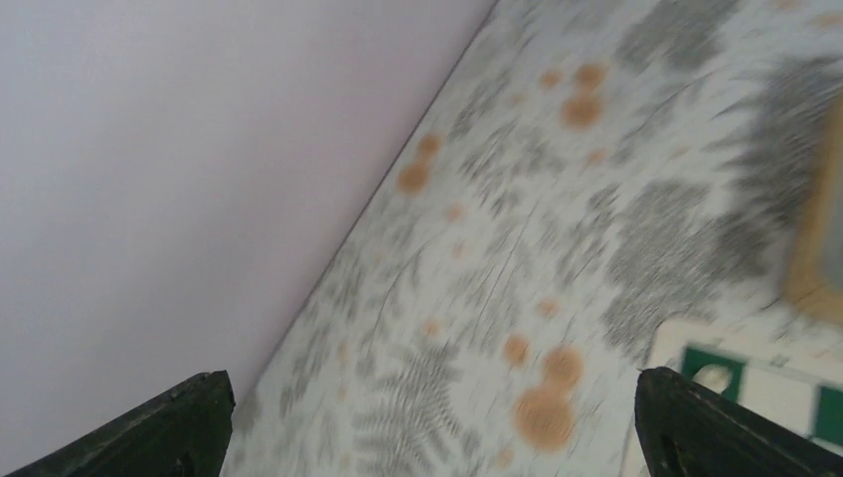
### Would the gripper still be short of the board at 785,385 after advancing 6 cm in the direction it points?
yes

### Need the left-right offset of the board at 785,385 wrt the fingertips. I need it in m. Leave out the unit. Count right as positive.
0.236

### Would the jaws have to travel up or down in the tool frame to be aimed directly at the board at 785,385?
down

